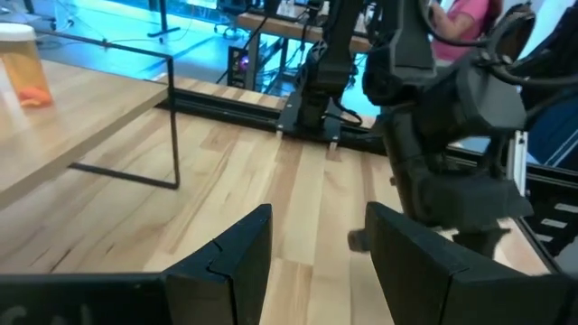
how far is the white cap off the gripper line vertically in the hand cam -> up: 0.075m
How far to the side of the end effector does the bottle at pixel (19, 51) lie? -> left: 0.219m
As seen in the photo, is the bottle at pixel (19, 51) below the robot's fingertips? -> no
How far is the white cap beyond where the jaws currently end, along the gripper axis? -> 0.139m
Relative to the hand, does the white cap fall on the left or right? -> left
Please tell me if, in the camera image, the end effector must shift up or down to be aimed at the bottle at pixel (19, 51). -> up
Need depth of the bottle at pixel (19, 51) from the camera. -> 0.222m
